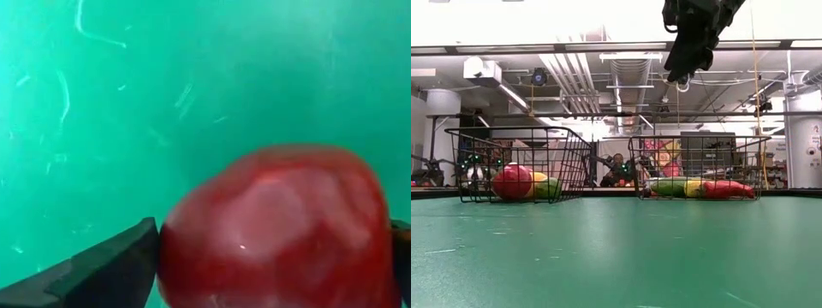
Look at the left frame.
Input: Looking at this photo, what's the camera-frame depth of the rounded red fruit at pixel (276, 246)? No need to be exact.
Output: Roughly 83 mm.
